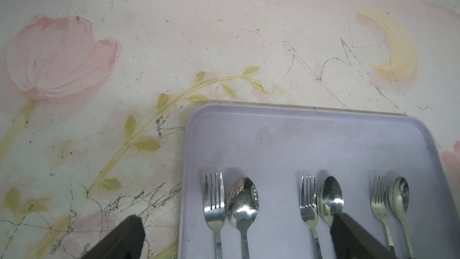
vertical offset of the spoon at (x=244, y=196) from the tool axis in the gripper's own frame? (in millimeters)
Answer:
Move the gripper 84 millimeters down.
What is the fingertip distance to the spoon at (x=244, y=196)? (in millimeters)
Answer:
About 124 millimeters from the spoon at (x=244, y=196).
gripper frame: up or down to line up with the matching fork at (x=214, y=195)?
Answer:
It's down.
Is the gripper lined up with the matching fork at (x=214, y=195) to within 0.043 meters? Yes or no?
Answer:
no
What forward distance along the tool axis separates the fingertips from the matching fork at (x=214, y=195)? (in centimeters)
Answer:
It's 10 centimeters.
